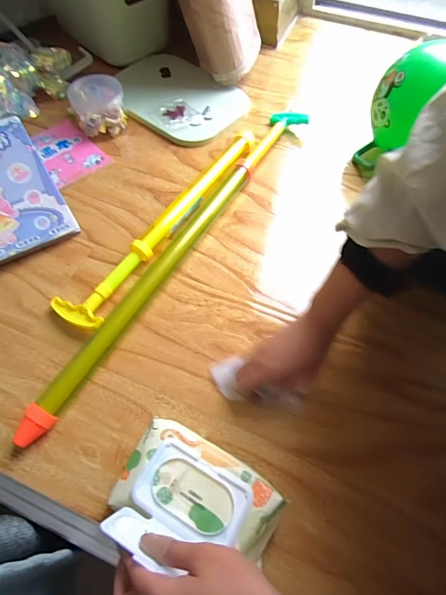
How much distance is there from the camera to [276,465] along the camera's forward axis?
0.364 meters

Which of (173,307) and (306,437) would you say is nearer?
(306,437)

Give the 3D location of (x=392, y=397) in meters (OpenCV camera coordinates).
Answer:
(0.191, 0.112, 0.398)

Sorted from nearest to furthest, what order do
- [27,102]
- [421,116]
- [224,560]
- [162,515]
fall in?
1. [224,560]
2. [421,116]
3. [162,515]
4. [27,102]

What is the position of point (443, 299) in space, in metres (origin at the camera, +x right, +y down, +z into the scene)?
(0.280, 0.003, 0.449)

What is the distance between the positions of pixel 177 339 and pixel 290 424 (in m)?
0.163

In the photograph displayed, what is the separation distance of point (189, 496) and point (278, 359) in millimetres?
146

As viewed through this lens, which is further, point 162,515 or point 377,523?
point 377,523

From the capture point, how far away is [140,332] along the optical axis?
431mm

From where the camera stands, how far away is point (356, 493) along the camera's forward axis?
353mm

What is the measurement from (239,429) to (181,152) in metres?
0.444

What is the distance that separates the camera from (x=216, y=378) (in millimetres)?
403

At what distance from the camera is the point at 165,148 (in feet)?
1.938

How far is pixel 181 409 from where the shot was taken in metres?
0.391

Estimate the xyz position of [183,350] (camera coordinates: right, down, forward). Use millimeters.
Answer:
(-47, 63, 422)

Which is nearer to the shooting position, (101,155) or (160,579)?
(160,579)

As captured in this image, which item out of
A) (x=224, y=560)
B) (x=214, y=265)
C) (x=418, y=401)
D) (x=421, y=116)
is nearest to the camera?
(x=224, y=560)

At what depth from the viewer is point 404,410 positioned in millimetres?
391

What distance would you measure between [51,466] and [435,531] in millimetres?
386

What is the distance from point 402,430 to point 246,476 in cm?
18.4

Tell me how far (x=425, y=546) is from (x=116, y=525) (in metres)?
0.287

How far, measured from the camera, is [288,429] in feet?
1.248

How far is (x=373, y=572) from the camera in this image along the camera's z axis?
1.064 ft
